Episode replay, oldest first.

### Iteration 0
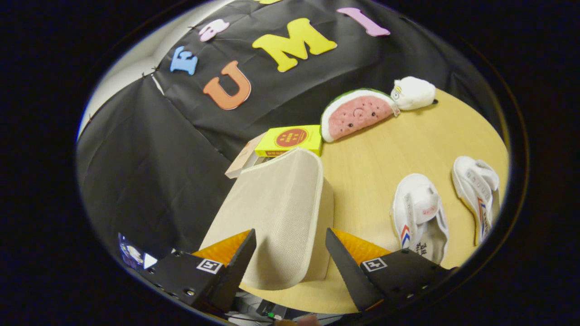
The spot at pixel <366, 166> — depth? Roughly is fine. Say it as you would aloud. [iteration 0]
thirty-six centimetres


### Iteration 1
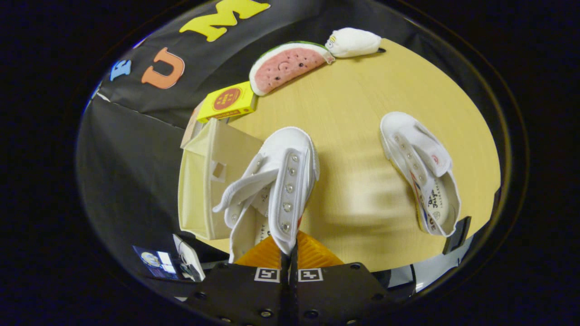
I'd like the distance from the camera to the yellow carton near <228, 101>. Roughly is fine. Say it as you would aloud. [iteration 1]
forty-seven centimetres

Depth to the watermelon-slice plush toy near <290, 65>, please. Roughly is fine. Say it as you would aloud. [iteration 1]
thirty-four centimetres

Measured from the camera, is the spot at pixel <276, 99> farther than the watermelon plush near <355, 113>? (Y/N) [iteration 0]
Y

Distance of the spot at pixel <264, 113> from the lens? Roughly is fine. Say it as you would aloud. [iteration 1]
forty-five centimetres

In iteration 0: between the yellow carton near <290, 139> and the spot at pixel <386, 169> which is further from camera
the yellow carton near <290, 139>

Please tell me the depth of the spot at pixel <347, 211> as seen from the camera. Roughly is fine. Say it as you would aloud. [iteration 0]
thirty centimetres

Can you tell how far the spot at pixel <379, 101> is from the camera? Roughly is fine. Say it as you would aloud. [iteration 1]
twenty-six centimetres

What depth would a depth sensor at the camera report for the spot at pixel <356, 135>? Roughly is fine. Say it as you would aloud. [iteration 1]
twenty-eight centimetres

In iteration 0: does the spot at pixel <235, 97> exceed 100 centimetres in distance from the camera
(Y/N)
N

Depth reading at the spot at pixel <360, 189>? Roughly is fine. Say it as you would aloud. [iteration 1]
twenty-five centimetres

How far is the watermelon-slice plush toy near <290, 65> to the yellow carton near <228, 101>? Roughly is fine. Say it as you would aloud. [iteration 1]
twenty-eight centimetres

